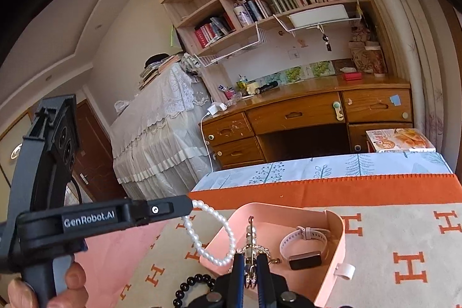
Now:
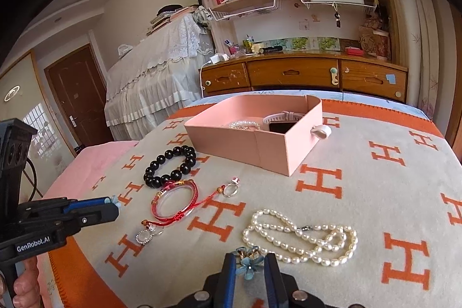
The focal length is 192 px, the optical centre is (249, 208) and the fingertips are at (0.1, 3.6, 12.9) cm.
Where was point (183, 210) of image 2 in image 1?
out of view
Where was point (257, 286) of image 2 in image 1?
out of view
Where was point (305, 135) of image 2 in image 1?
[329, 279]
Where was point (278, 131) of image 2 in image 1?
[301, 268]
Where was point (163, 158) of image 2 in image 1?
[186, 286]
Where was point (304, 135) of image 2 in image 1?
[329, 280]
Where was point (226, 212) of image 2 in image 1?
out of view
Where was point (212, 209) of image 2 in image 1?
out of view
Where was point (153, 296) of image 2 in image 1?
out of view
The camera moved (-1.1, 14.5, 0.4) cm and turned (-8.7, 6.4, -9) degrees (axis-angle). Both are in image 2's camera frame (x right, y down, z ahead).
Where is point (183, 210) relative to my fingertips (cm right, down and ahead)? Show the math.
In image 1: out of view, so can't triangulate
Depth ≈ 18.7 cm
Right of the camera ≈ -6.7 cm
Down from the camera ≈ 0.2 cm
Offset = (right, down, depth) − fingertips = (-6.7, 0.2, 18.7) − (0.1, 3.6, 12.9) = (-6.8, -3.4, 5.8) cm
Between the fingers? no
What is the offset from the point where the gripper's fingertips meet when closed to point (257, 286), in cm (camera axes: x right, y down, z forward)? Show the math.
In image 1: out of view, so can't triangulate
Depth ≈ 12.9 cm
Right of the camera ≈ 0.6 cm
Down from the camera ≈ 5.5 cm
Offset = (right, down, depth) − fingertips = (0.6, 5.5, 12.9) − (0.1, 3.6, 12.9) = (0.5, 1.9, 0.0) cm
Between the fingers? maybe
